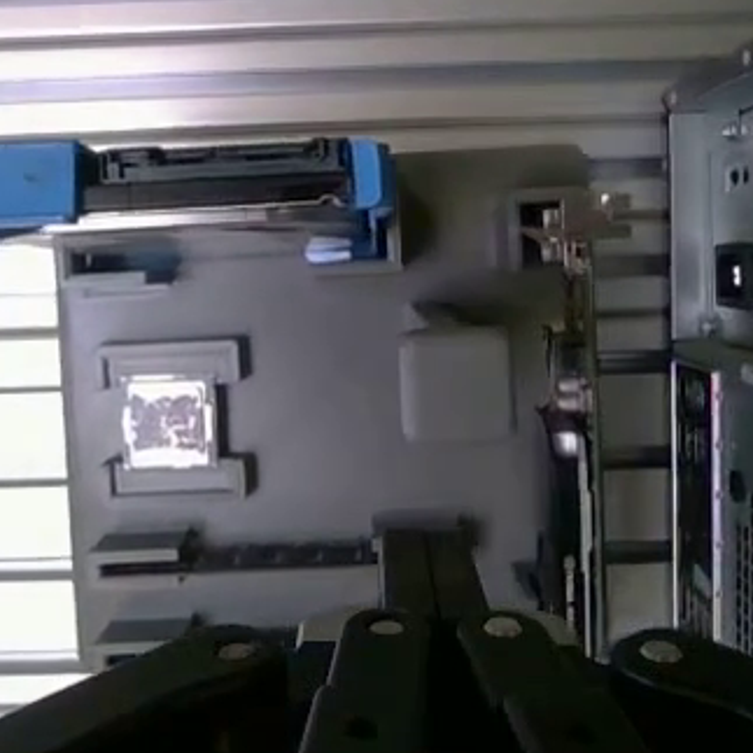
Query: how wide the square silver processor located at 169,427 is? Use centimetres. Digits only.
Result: 3.6
